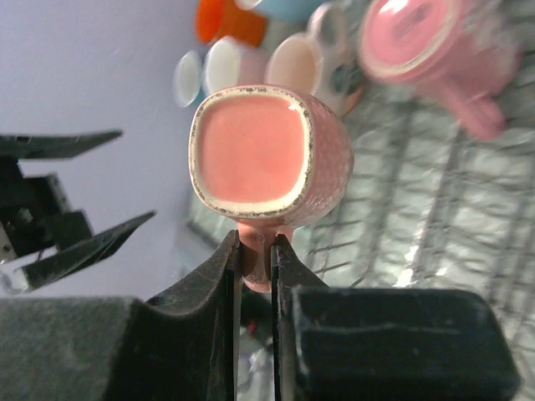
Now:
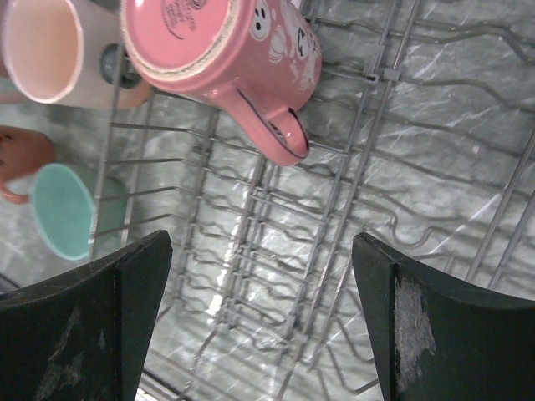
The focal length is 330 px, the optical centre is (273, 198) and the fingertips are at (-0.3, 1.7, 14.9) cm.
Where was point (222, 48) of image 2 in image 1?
[438, 46]
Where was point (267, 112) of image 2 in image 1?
[468, 97]
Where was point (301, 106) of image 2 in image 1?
[499, 91]
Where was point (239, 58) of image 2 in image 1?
[451, 50]
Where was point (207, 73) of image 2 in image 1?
[425, 64]
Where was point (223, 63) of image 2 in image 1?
[438, 56]
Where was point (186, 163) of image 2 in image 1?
[383, 156]
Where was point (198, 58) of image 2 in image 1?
[417, 55]
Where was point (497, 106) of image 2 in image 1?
out of view
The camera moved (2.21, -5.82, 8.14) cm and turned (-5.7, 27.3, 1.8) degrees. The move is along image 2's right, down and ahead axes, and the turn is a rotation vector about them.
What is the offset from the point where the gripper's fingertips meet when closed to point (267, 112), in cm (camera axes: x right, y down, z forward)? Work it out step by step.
In image 1: (468, 97)
Lens distortion: small
Without the rotation = (468, 97) rotated by (5.7, -27.3, -1.8) degrees = (292, 73)
Shift in y = 73 - 112 = -39 px
Pixels from centre = 73 - 198 = -125 px
Depth = (focal length · move down - pixels from centre · move ahead) / shift = (330 · (-5.82) - (-125) · 8.14) / (-39) = (-1920.6 - (-1017.5)) / (-39) = -903.1 / (-39) = 23.2 cm
Right of the camera = (x - centre x) · depth / focal length = (267 - 273) · 23.2 / 330 = -0.4 cm
Down from the camera = (y - centre y) · depth / focal length = (112 - 198) · 23.2 / 330 = -6.0 cm
Offset = (right, down, depth) - fingertips = (-0.4, -6.0, 23.2) - (-0.3, 1.7, 14.9) = (-0.1, -7.7, 8.3) cm
If I closed now, would that point be between the fingertips? no
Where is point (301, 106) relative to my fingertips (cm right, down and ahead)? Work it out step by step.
In image 1: (499, 91)
Lens distortion: small
Without the rotation = (499, 91) rotated by (5.7, -27.3, -1.8) degrees = (315, 71)
Shift in y = 71 - 106 = -35 px
Pixels from centre = 71 - 198 = -127 px
Depth = (focal length · move down - pixels from centre · move ahead) / shift = (330 · (-5.82) - (-127) · 8.14) / (-35) = (-1920.6 - (-1033.78)) / (-35) = -886.82 / (-35) = 25.3 cm
Right of the camera = (x - centre x) · depth / focal length = (301 - 273) · 25.3 / 330 = 2.1 cm
Down from the camera = (y - centre y) · depth / focal length = (106 - 198) · 25.3 / 330 = -7.1 cm
Offset = (right, down, depth) - fingertips = (2.1, -7.1, 25.3) - (-0.3, 1.7, 14.9) = (2.4, -8.8, 10.4) cm
If I closed now, would that point be between the fingertips? no
